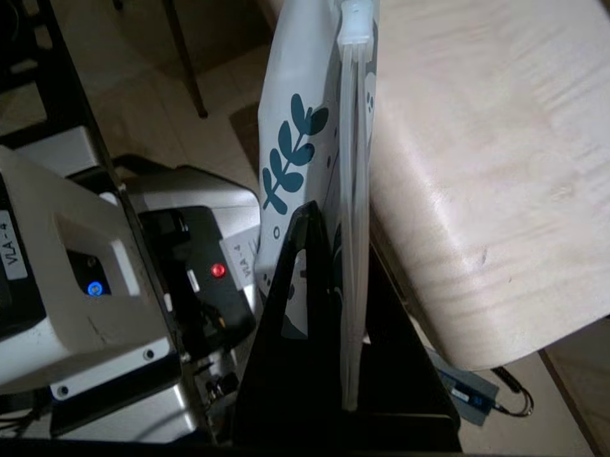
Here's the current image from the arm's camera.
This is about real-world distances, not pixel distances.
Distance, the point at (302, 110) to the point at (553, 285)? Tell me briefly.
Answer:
Straight line: 23.8 centimetres.
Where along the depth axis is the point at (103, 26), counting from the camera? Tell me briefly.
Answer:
112.7 centimetres, roughly.
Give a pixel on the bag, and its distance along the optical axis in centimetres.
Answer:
(293, 127), 12.8 centimetres
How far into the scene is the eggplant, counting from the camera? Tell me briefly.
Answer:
I don't see an eggplant.
